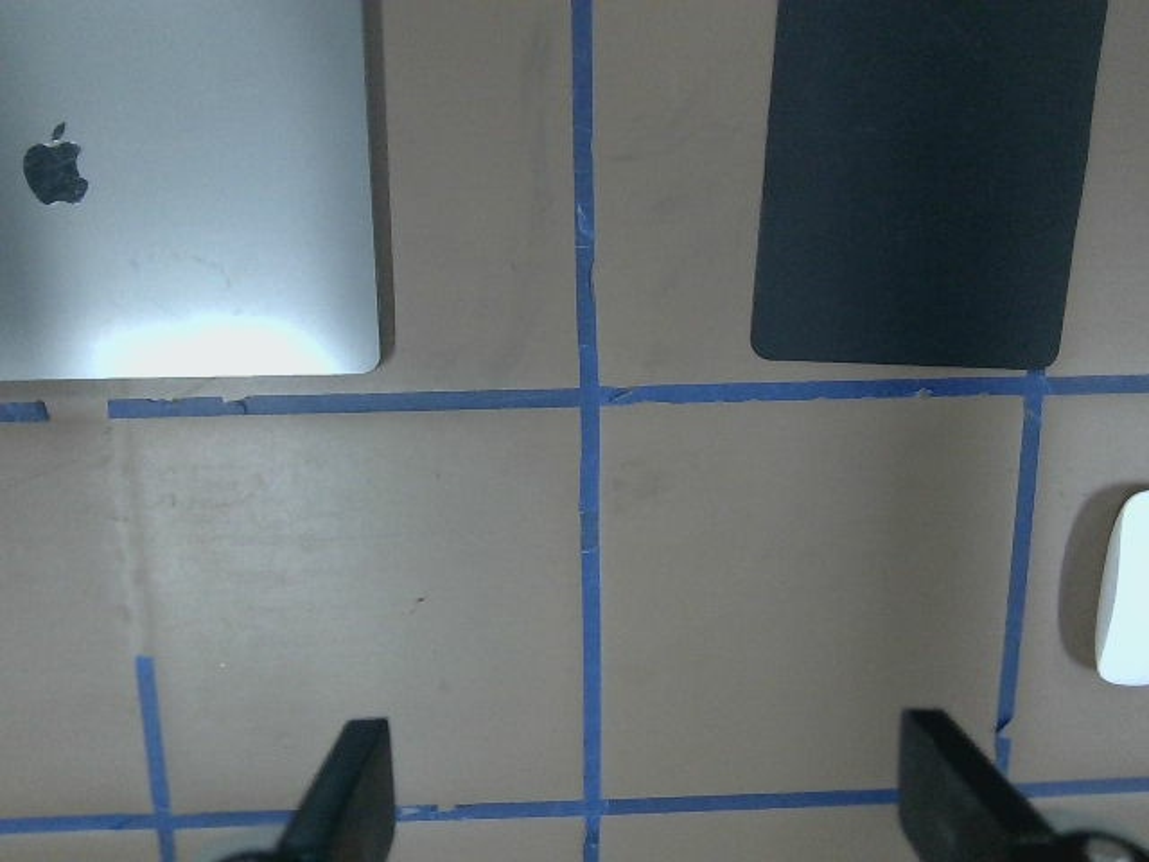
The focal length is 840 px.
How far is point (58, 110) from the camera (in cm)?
39.9
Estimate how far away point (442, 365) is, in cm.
43.4
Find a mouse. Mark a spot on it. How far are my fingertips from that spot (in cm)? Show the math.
Where the fingertips would meet: at (639, 731), depth ≈ 16.0 cm
Mouse: at (1122, 609), depth ≈ 46.5 cm
Forward = object depth − fingertip depth = 46.5 − 16.0 = 30.5 cm
Right of the fingertips ≈ 29.3 cm
Down from the fingertips ≈ 4.2 cm
Total distance = √(forward² + right² + down²) = √(30.5² + 29.3² + 4.2²) = 42.5 cm
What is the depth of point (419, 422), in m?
0.44
